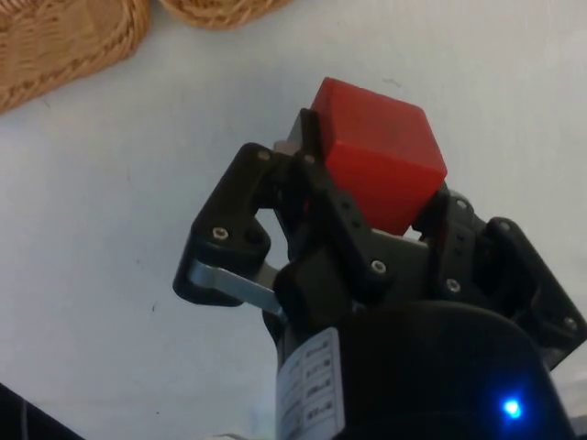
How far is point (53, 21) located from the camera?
14.24 inches

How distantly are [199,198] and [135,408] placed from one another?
36.1 centimetres

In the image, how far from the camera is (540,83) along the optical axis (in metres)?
0.438

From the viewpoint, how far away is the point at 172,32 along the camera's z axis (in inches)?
15.33

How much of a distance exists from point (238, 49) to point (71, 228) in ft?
0.750

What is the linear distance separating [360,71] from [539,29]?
131 millimetres

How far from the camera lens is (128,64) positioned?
403 mm

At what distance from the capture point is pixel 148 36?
39.0cm

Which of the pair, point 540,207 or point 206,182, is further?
point 540,207

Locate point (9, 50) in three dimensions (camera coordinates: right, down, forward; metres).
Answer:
(-0.187, -0.117, 0.367)

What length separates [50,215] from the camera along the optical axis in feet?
1.613

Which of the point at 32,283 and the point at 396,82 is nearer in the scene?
the point at 396,82

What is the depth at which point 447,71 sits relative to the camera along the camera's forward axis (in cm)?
42.6

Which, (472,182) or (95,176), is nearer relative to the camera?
(95,176)

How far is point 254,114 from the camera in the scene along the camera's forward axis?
0.437 meters

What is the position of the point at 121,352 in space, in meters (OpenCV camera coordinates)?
(-0.196, 0.138, 0.633)

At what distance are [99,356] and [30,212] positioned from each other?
0.217 metres
